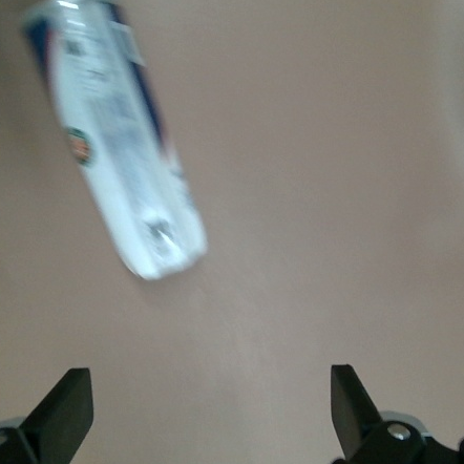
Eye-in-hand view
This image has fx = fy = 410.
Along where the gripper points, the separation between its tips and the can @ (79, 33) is 14.7cm.
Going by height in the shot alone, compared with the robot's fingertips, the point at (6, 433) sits lower.
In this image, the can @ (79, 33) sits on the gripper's left.
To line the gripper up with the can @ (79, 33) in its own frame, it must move 18.1cm up.
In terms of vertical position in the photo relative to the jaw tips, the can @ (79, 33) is further up.
